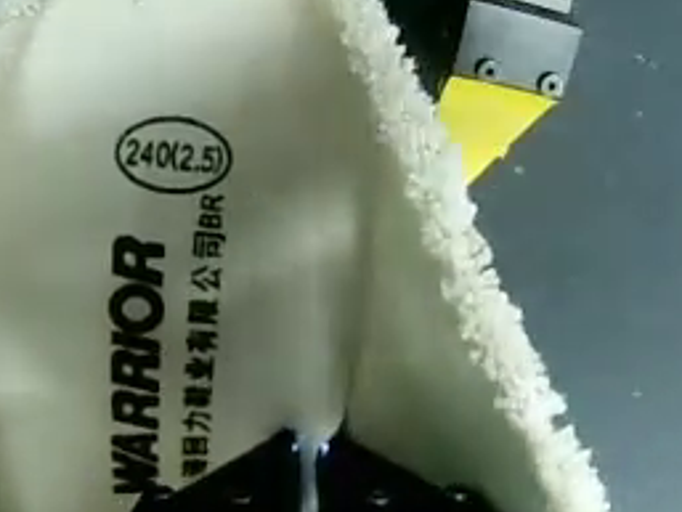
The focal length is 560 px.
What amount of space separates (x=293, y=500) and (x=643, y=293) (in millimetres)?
97

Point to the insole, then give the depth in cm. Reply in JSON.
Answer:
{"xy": [160, 202], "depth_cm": 8.5}

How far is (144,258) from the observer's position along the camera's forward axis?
0.087m

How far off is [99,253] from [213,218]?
19mm

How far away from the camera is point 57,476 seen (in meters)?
0.088

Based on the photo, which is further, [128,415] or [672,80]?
[672,80]

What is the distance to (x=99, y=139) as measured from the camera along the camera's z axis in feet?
0.260

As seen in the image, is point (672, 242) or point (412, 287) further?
point (672, 242)

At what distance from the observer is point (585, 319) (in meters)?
0.124

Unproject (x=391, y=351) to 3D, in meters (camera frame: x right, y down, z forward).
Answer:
(0.008, 0.015, 0.089)

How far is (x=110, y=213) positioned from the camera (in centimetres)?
8.3

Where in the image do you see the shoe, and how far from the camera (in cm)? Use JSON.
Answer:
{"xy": [505, 388], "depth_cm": 6.9}

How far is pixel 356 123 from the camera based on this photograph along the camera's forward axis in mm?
84

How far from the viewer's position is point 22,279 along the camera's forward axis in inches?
3.19

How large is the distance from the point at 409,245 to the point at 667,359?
96 mm

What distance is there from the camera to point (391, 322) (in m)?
0.088

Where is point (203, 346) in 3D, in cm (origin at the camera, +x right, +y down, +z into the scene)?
(-2.3, 1.6, 9.3)

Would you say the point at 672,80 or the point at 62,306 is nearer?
the point at 62,306
